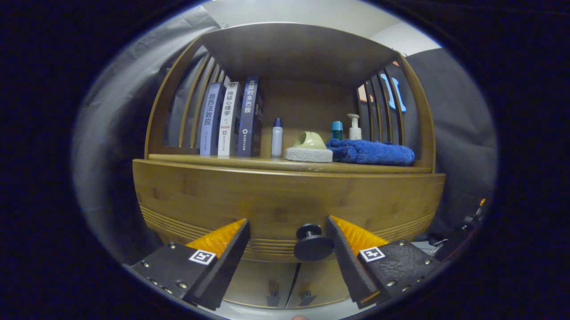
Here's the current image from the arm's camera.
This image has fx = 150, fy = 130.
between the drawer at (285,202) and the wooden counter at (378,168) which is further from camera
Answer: wooden counter
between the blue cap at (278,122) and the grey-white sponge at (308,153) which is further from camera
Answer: blue cap
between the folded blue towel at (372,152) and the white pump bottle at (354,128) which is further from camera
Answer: white pump bottle
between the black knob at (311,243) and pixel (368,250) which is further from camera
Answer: black knob at (311,243)
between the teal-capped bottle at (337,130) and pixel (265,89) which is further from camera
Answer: pixel (265,89)
